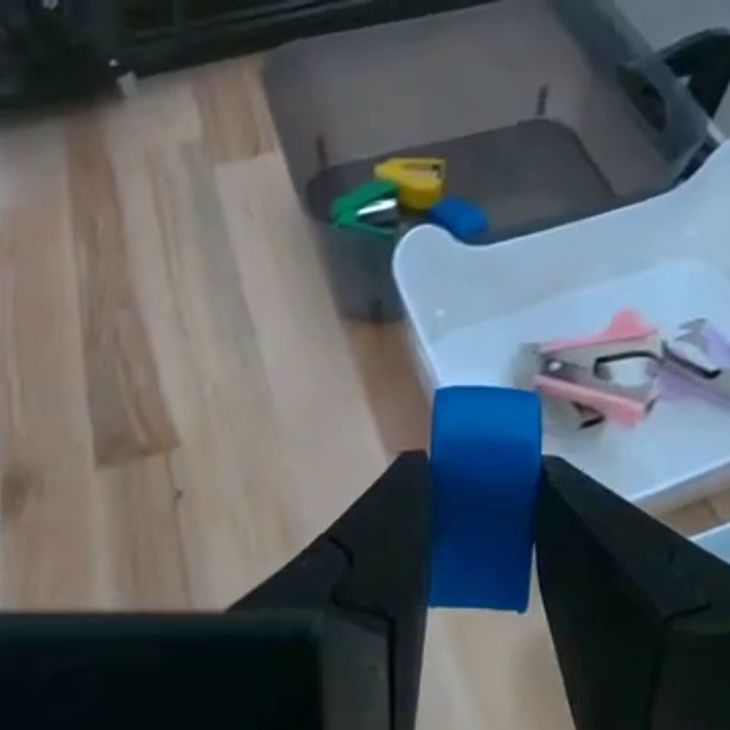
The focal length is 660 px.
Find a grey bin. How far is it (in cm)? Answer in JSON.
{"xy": [516, 88], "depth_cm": 40.3}
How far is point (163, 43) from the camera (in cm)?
45.1
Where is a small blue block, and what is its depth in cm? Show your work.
Position in the image: (485, 447)
Edges: (485, 388), (485, 607)
Size in pixels = 607 − 388 = 219 px
Actual size ≈ 3.7 cm
Depth = focal length × actual size / size in pixels = 660 × 3.7 / 219 = 11.2 cm
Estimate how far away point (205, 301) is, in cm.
35.6
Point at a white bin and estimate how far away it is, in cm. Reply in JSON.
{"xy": [692, 254], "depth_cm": 34.3}
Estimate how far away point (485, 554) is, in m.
0.107
